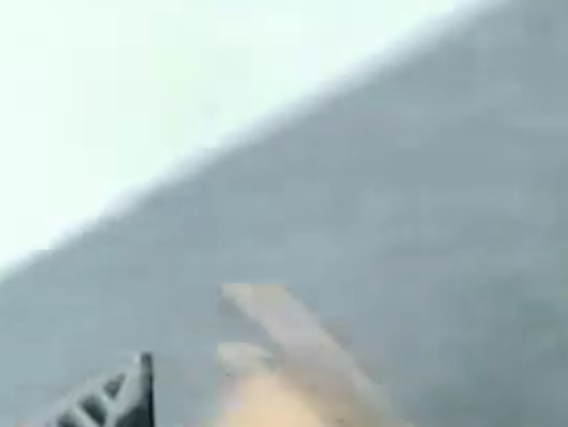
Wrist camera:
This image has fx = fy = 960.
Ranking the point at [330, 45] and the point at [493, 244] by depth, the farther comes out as the point at [330, 45].
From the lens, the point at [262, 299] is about 47.9 centimetres away.
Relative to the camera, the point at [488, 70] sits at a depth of 56.1 centimetres.
